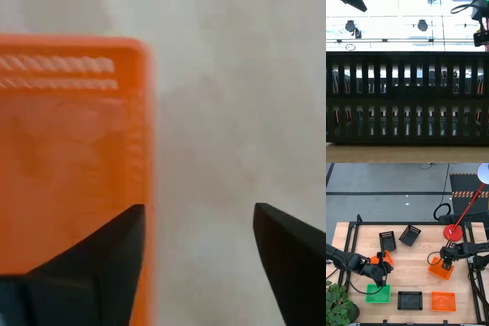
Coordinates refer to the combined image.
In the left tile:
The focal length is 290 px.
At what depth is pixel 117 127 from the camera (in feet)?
0.596

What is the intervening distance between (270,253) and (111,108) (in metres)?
0.127

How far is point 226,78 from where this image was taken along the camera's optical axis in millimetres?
187

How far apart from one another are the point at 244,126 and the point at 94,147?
0.097 meters

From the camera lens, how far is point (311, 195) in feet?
0.643

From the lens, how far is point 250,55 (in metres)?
0.188

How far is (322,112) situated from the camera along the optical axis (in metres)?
0.194

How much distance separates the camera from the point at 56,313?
0.043 metres

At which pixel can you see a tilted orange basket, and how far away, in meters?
(15, 153), 0.177 meters

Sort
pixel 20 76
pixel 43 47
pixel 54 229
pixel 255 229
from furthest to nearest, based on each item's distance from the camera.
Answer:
pixel 54 229, pixel 20 76, pixel 43 47, pixel 255 229

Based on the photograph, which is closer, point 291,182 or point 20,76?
point 20,76

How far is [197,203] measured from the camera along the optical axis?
189 mm

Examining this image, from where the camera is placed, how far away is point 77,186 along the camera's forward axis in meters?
0.181

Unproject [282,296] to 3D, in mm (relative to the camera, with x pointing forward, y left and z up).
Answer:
(83, -35, -39)

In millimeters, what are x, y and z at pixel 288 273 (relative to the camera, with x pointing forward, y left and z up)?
(80, -35, -31)

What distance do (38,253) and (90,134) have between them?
0.263ft

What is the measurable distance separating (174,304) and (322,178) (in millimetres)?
130

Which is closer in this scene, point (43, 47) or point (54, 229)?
point (43, 47)
